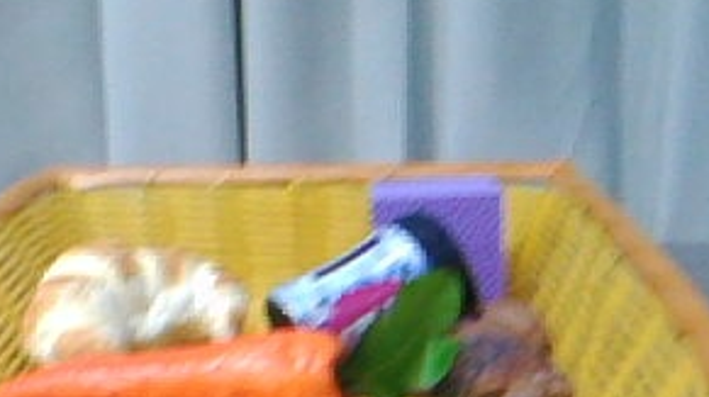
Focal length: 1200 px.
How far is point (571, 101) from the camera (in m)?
0.760
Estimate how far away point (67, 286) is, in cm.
50.1
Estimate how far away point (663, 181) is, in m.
0.753
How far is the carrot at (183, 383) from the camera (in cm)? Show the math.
Physical span: about 12.8 cm
Edges: (3, 383), (337, 383)
Span in pixels = 337 - 3 = 334 px
Depth = focal length * physical span / span in pixels = 1200 * 12.8 / 334 = 46.0 cm
